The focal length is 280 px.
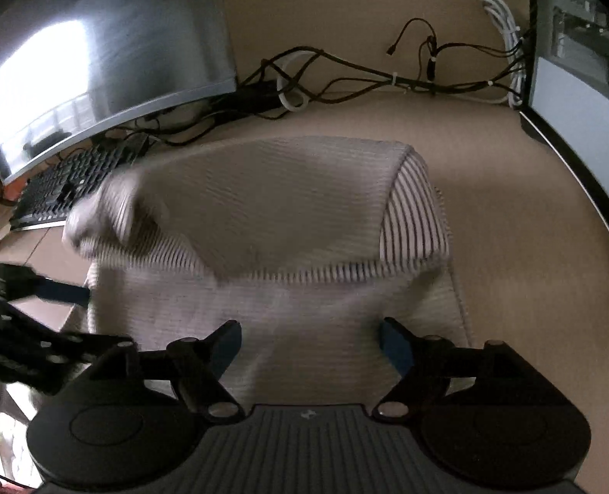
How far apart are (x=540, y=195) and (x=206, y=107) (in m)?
0.47

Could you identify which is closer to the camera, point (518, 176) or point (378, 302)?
point (378, 302)

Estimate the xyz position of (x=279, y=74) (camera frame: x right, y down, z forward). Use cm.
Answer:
(-3.2, -22.7, 33.3)

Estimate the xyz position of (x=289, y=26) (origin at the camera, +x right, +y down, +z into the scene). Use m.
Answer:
(-0.023, -0.332, 0.343)

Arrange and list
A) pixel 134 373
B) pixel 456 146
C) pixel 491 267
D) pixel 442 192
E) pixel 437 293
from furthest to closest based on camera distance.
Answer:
pixel 456 146 > pixel 442 192 > pixel 491 267 > pixel 437 293 > pixel 134 373

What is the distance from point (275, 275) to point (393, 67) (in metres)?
0.38

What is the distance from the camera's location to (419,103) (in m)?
0.36

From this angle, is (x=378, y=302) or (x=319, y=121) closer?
(x=378, y=302)

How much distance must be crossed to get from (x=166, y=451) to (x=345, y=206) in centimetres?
13.8

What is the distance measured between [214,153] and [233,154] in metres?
0.01

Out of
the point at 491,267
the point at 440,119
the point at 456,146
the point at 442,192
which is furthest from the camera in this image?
the point at 440,119

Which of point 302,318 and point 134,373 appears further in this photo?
point 302,318

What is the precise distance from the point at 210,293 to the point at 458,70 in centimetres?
44.1

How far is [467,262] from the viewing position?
178 millimetres

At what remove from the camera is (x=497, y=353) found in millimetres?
73

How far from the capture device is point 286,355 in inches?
5.75

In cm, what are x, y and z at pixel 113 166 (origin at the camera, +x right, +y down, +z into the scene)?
(-24.0, -10.4, 29.8)

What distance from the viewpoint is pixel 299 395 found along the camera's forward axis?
12.9 centimetres

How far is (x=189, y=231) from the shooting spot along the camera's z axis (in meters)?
0.16

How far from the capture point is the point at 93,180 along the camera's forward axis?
11.79 inches

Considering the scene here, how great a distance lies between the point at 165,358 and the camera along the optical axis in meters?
0.08

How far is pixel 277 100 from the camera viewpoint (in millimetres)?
385

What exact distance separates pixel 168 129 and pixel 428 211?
434 millimetres
